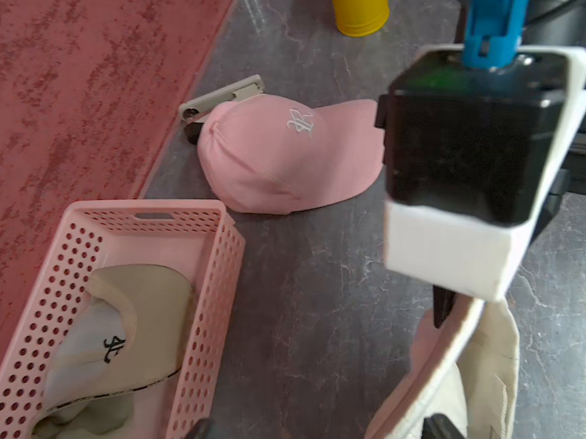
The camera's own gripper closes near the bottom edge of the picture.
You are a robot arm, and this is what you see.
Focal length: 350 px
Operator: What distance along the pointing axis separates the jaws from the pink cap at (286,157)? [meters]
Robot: 0.377 meters
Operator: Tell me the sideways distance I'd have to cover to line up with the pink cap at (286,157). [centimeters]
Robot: 4.5 centimeters left
